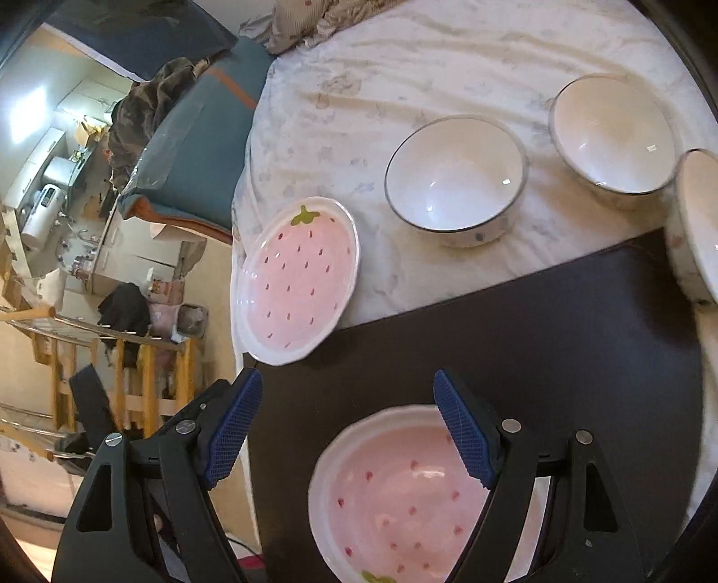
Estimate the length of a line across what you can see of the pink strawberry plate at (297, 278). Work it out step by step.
Real size: about 19.7 cm
Opposite edges: (257, 358), (336, 201)
Apparent size = sqrt((336 - 257)^2 + (358 - 201)^2) = 176 px
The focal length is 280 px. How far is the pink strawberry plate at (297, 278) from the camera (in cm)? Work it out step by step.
Distance from the camera = focal length * real size / apparent size = 280 * 19.7 / 176 = 31.3 cm
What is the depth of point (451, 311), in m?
0.206
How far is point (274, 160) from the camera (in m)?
0.417
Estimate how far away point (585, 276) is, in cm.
14.3
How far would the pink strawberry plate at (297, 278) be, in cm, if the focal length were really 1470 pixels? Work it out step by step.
Distance from the camera = focal length * real size / apparent size = 1470 * 19.7 / 176 = 164.5 cm
